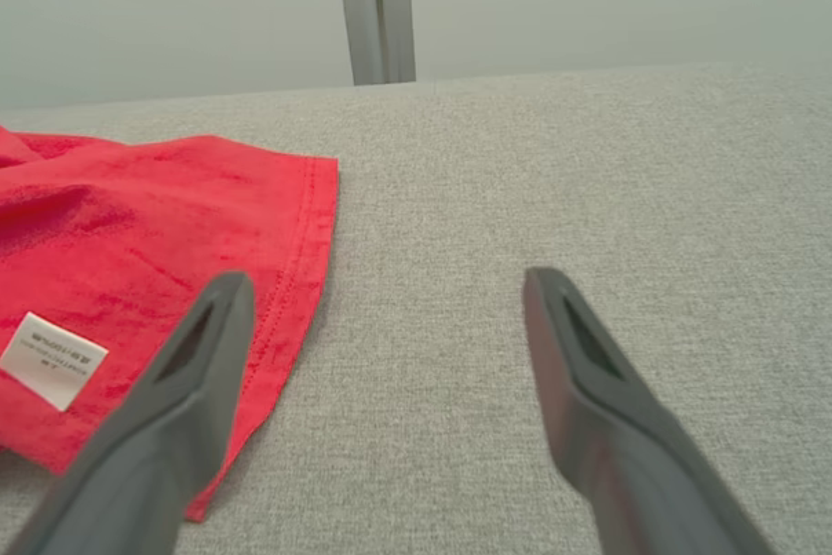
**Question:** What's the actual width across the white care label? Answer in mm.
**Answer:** To grasp the white care label, the gripper must open about 26 millimetres.

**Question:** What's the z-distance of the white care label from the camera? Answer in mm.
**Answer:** The distance between the lens and the white care label is 208 millimetres.

